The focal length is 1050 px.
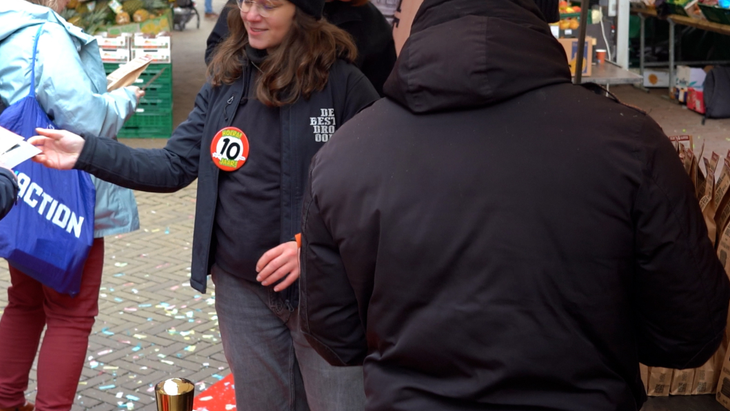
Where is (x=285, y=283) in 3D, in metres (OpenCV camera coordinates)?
(-0.21, 0.20, 2.76)

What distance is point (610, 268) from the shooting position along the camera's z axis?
183 cm

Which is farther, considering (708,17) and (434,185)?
(708,17)

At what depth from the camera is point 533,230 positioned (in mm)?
1810

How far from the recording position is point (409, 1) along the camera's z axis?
15.4ft

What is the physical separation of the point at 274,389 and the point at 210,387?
178cm

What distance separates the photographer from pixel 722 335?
197 centimetres

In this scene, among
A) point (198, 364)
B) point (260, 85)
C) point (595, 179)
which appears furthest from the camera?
point (198, 364)

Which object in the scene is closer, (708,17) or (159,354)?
(159,354)

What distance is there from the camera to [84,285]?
159 inches

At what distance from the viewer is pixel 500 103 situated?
6.16 ft

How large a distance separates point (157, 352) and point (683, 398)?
2.89m

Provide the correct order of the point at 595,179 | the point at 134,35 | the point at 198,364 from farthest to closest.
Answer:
the point at 134,35 → the point at 198,364 → the point at 595,179

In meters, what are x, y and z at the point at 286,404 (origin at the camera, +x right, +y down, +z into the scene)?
(-0.23, 0.57, 3.09)

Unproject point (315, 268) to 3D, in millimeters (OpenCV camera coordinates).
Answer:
(-100, 125, 2143)

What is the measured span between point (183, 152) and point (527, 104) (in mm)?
1503

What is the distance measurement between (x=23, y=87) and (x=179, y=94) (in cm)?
773

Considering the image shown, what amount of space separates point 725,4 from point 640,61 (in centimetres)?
244

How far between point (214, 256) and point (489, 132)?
1372mm

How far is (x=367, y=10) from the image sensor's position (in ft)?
12.6

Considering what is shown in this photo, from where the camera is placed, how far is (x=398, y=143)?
6.34 ft

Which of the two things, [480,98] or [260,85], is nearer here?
[480,98]

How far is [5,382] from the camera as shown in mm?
4265
